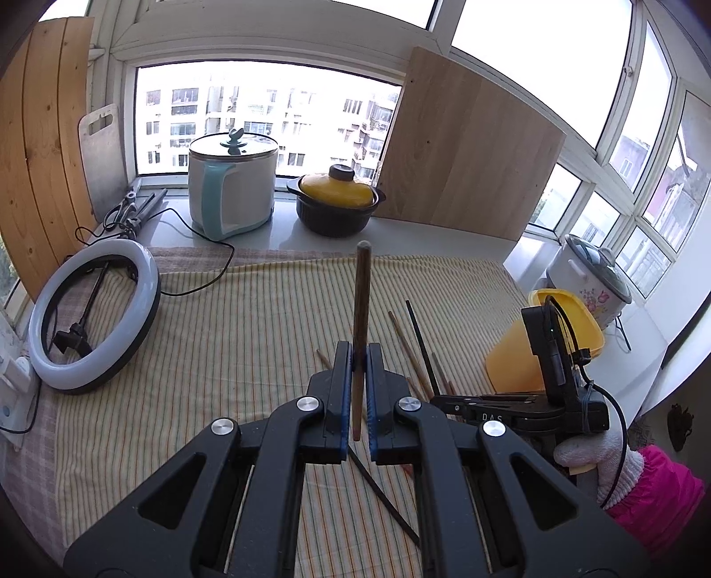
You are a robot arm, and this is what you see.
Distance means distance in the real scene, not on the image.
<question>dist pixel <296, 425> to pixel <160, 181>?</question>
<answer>Approximately 68.3 cm.</answer>
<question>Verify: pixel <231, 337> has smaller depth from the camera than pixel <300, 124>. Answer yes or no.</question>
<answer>Yes.</answer>
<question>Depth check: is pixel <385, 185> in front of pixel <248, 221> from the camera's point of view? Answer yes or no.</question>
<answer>No.</answer>
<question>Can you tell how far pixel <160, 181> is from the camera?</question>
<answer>Approximately 50.0 cm.</answer>
